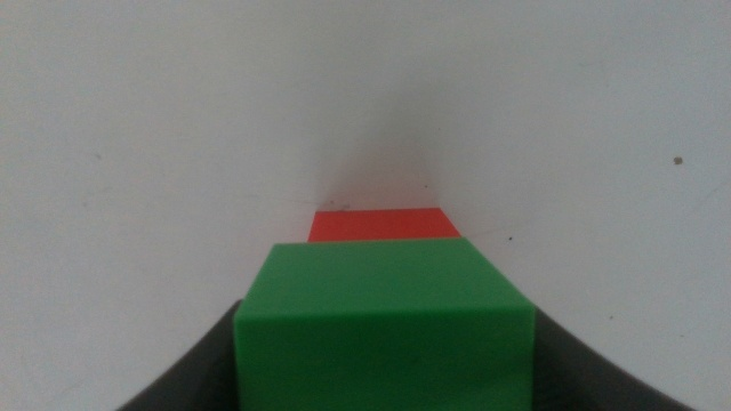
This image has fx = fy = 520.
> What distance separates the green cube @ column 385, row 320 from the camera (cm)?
9.1
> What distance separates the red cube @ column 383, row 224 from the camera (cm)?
18.8
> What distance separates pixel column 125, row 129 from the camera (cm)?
18.3
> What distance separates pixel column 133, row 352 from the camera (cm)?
19.7
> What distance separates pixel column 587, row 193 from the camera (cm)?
19.6
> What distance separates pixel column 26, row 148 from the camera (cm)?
18.2
